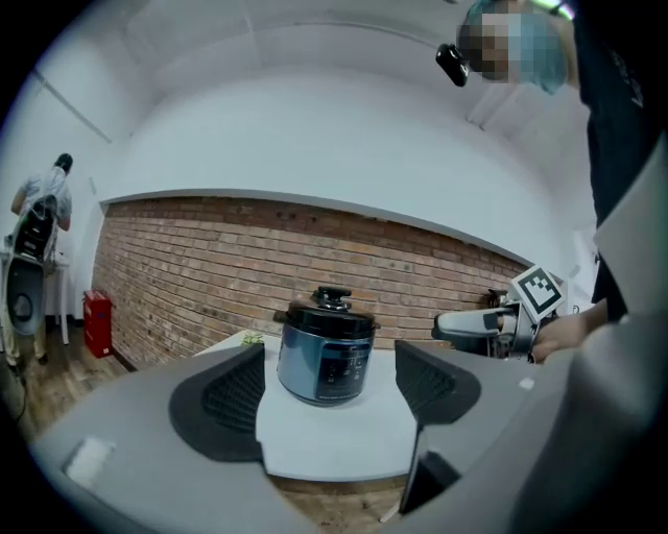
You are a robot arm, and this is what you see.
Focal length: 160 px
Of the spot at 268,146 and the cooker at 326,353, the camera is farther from the spot at 268,146.
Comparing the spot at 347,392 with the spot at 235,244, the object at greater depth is the spot at 235,244.
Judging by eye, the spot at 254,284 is 29.2 inches from the camera.
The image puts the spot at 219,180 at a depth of 26.4 inches.
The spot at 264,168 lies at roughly 27.3 inches from the camera.
